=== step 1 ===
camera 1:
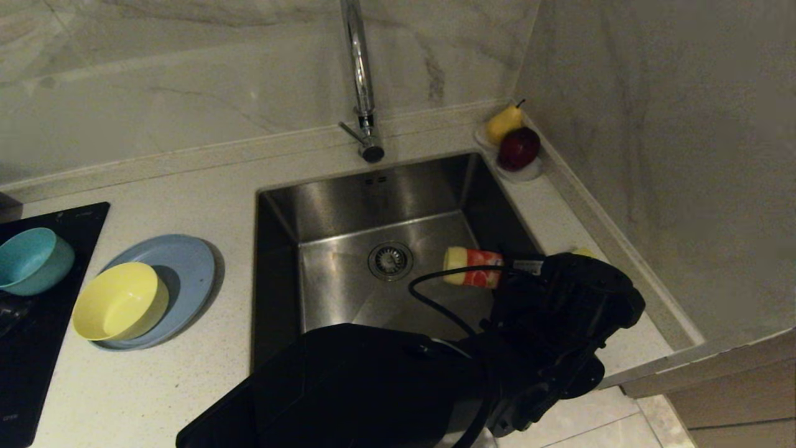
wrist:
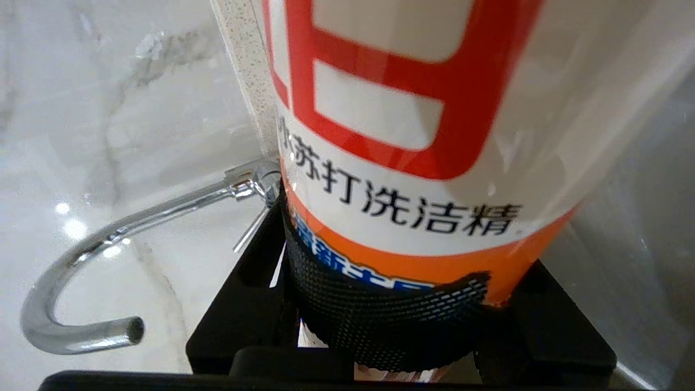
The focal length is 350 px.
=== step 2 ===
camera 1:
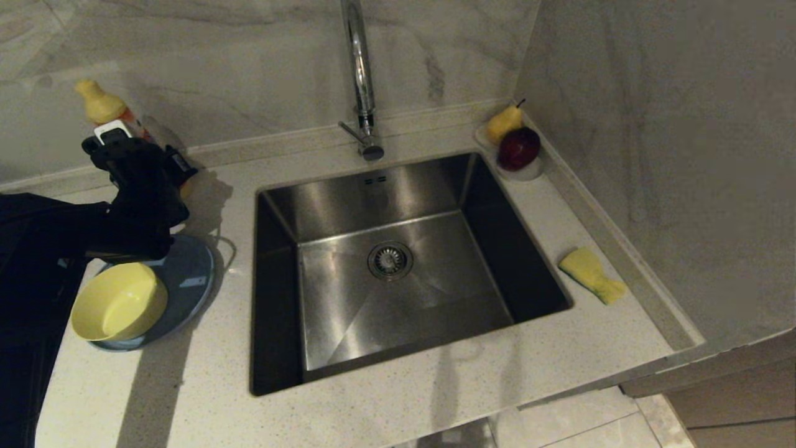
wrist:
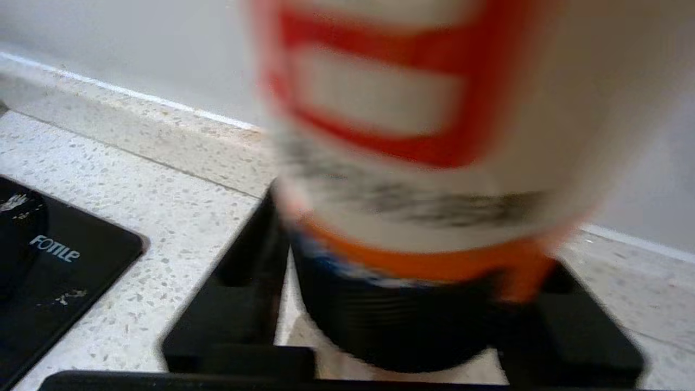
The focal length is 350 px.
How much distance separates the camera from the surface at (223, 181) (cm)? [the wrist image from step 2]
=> The surface at (223, 181) sits about 24.4 cm away.
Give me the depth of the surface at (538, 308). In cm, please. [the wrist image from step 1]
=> Roughly 8.3 cm from the viewpoint.
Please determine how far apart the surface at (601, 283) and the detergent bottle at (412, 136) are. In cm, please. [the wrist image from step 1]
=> ~46.4 cm
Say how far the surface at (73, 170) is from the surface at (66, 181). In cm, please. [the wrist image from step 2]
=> approx 1.1 cm
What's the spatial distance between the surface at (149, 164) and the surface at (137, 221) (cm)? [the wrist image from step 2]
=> Approximately 5.5 cm.
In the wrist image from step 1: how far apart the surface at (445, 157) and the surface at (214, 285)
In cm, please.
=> I get 61.1 cm.
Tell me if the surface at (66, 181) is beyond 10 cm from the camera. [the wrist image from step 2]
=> yes
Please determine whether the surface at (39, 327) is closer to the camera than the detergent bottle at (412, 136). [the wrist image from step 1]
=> no
